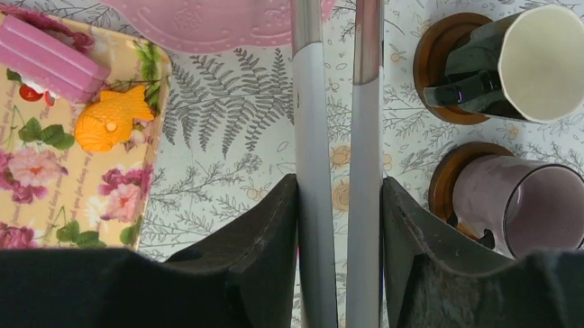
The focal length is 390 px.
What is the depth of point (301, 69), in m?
0.14
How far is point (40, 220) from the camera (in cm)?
30.0
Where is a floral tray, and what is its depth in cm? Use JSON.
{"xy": [48, 194], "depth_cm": 29.9}
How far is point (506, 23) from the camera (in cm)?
27.0
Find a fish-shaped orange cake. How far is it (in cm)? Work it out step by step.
Location: (106, 119)
Edge pixels: (100, 95), (125, 140)
Apparent size = sqrt((125 - 100)^2 + (140 - 95)^2) = 51 px
Real size ≈ 3.8 cm
Depth = focal length * real size / apparent size = 390 * 3.8 / 51 = 29.1 cm
